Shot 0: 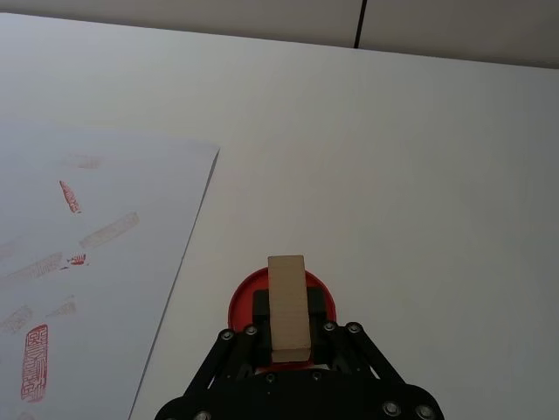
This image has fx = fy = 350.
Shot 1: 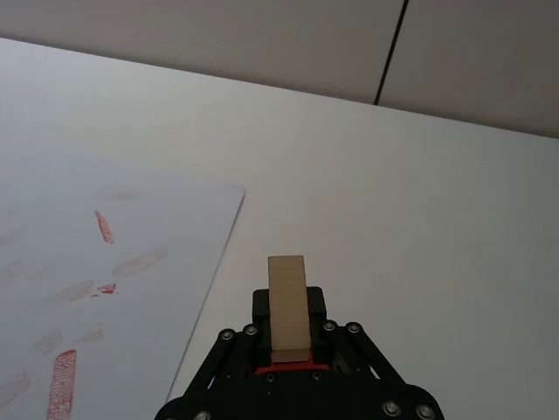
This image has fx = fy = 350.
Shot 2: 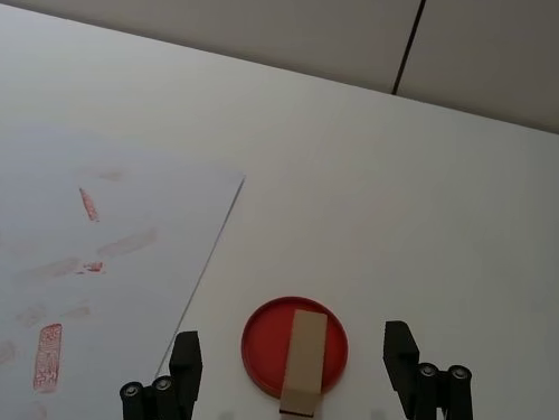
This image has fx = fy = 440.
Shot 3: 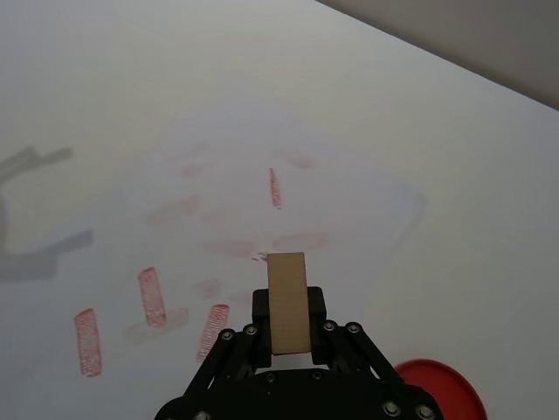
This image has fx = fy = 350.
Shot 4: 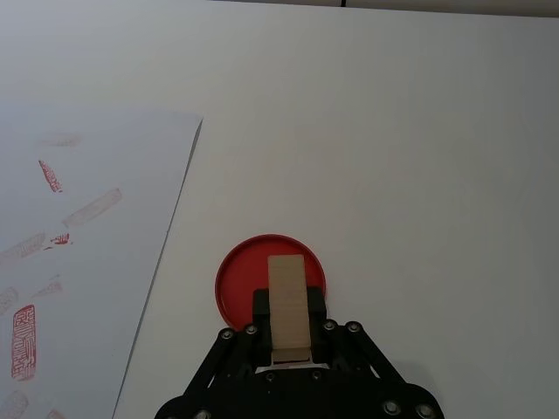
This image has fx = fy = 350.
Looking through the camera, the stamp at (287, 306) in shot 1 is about 15.9 centimeters away.
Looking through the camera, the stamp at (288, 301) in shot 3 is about 16.0 centimeters away.
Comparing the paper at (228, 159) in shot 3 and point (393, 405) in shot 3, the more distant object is the paper at (228, 159) in shot 3.
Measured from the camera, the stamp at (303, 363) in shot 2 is 21.8 centimeters away.
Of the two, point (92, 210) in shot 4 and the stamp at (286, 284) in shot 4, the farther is point (92, 210) in shot 4.
